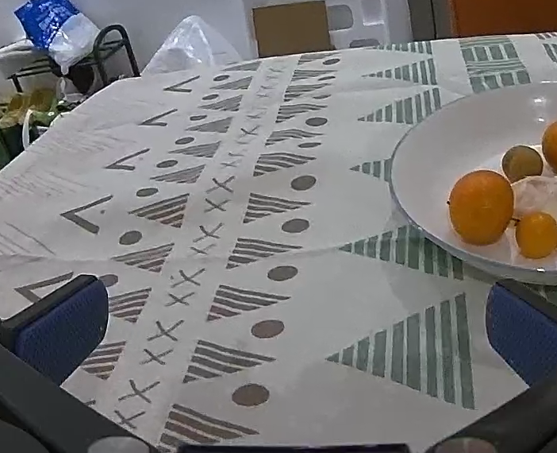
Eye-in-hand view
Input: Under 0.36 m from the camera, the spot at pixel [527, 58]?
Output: no
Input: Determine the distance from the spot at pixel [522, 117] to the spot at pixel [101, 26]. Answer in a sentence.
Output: Measured in 3D, the distance from the spot at pixel [522, 117] to the spot at pixel [101, 26] is 1.962 m.
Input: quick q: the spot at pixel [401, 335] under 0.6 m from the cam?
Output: yes
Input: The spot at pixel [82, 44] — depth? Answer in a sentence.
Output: The camera is separated from the spot at pixel [82, 44] by 1.928 m.
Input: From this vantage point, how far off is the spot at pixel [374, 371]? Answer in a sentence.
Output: Relative to the camera, the spot at pixel [374, 371] sits at a depth of 0.291 m.
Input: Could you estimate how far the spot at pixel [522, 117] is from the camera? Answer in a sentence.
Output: From where the picture was taken, the spot at pixel [522, 117] is about 0.404 m away.
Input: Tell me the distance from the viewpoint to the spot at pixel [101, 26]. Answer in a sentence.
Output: Along the camera's viewing axis, the spot at pixel [101, 26] is 2.050 m out.
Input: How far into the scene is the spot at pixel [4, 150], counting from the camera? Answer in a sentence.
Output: The distance between the lens and the spot at pixel [4, 150] is 2.271 m.
